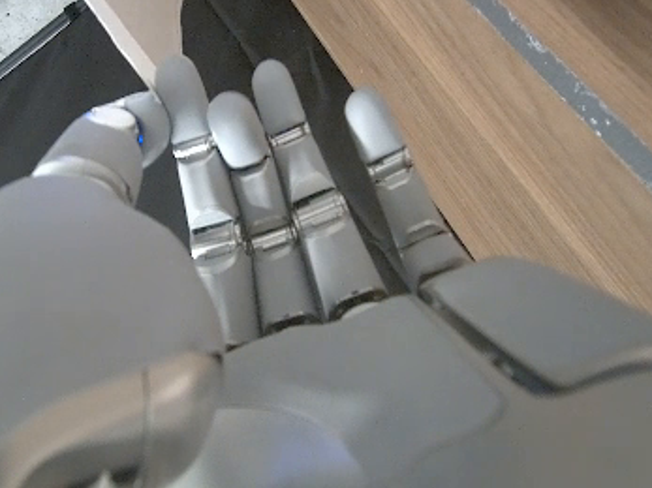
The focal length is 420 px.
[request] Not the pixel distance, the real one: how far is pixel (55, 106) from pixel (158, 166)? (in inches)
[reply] 10.1 inches
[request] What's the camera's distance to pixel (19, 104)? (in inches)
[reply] 26.0 inches
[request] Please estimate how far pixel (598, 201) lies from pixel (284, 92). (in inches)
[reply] 9.5 inches
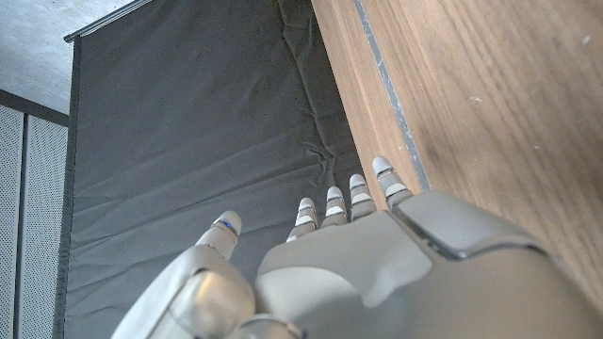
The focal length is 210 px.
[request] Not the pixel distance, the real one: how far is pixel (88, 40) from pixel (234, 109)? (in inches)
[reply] 27.6 inches
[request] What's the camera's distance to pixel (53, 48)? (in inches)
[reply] 37.1 inches
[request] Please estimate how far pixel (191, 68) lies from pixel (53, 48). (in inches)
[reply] 32.9 inches
